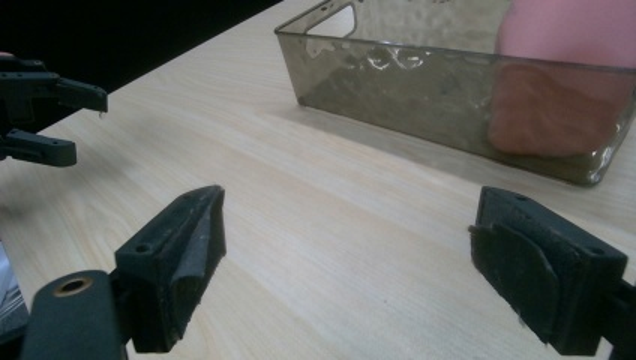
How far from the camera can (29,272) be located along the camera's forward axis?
249mm

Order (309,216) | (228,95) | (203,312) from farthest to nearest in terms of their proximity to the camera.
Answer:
(228,95), (309,216), (203,312)

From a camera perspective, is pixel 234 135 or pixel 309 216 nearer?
pixel 309 216

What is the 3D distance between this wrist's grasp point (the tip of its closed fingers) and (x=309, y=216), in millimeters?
118

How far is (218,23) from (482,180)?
3.200ft

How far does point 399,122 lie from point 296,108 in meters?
0.119

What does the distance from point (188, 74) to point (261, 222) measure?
13.05 inches

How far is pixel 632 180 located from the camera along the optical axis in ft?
0.641

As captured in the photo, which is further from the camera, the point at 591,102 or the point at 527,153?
the point at 527,153

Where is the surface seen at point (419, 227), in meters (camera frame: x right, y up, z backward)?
(0.064, -0.029, -0.203)

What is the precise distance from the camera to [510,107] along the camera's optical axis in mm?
193

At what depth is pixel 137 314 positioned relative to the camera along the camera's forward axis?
0.067 metres

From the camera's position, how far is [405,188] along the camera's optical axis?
0.747 ft

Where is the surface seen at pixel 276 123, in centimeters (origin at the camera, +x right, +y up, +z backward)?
(-4.0, 5.7, -32.3)

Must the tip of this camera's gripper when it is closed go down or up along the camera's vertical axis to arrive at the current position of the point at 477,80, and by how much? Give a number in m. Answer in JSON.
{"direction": "up", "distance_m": 0.069}

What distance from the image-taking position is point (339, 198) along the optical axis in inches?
9.23

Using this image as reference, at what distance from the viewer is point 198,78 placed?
1.472 ft

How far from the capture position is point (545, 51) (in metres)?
0.168

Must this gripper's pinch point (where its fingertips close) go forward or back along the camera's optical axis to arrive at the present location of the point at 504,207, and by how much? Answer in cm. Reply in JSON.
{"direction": "back", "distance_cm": 2.7}

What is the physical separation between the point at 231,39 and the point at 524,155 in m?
0.478

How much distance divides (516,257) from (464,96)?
0.154 meters

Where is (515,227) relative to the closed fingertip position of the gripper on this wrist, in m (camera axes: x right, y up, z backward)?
(0.041, -0.003, 0.031)

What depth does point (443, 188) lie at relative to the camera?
220 mm

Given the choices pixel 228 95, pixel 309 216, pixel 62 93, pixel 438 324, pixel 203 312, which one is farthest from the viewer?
pixel 228 95

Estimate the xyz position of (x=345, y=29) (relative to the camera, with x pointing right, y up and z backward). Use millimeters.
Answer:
(33, 173, -370)

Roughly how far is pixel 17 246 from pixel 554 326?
1.204 ft

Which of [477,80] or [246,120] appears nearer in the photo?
[477,80]
